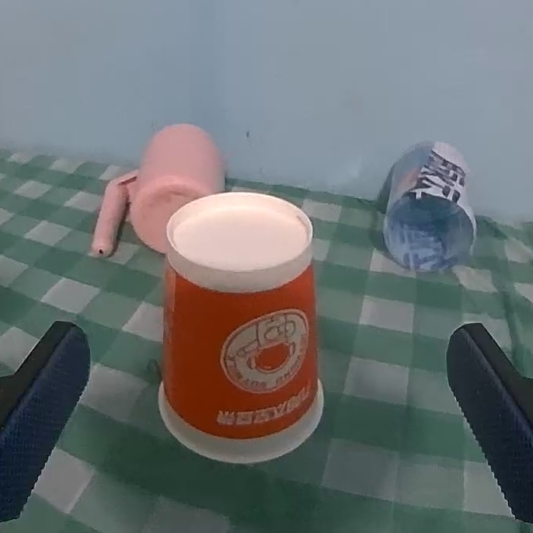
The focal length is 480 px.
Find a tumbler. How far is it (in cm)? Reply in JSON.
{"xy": [430, 205], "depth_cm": 32.3}
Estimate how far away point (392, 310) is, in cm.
31.3
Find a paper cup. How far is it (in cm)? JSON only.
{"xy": [241, 333], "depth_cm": 17.7}
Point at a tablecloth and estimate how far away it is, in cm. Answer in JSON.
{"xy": [367, 512], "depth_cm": 18.3}
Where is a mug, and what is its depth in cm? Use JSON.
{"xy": [175, 186], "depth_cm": 32.6}
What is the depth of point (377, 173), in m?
0.445
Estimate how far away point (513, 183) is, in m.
0.412
